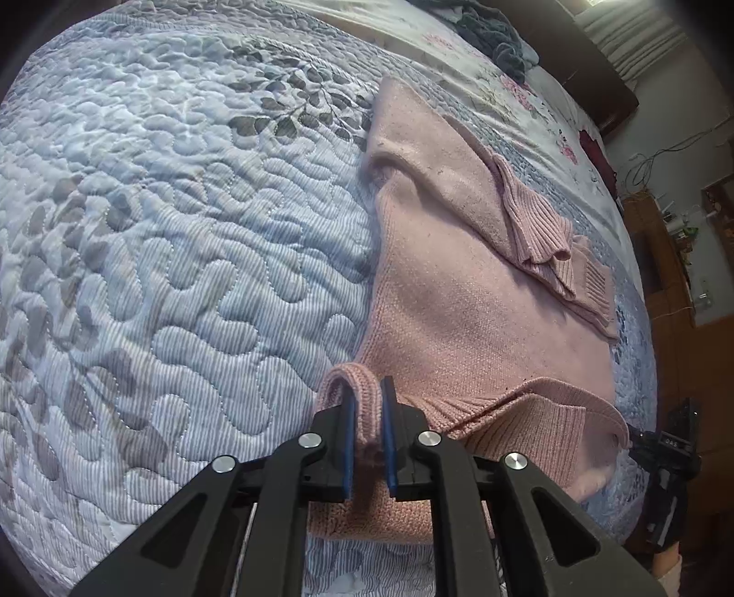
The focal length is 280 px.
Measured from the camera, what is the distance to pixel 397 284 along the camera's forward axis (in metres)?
0.158

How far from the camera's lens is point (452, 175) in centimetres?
24.2

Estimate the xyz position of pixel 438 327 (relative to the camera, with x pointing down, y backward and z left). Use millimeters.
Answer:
(10, -179, -46)

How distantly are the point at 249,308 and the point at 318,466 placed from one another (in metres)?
0.081

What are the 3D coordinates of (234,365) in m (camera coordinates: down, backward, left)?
(0.023, -0.113, 0.058)

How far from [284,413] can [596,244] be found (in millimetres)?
685

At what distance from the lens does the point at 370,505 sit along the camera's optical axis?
9.3cm

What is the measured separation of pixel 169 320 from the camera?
0.334 ft

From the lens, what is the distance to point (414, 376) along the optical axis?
155 mm

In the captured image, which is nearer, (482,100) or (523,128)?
(482,100)

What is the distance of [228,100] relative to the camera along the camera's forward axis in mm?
151

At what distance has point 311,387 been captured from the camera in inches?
5.10

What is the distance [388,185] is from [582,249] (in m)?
0.392

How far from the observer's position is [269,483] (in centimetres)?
5.7

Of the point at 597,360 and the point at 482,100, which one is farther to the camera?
the point at 482,100

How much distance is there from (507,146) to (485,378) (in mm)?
437

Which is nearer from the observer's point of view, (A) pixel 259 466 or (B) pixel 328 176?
(A) pixel 259 466

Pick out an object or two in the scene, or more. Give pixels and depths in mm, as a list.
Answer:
- quilted bedspread [183,229]: 114 mm
- pink sweater [458,285]: 194 mm
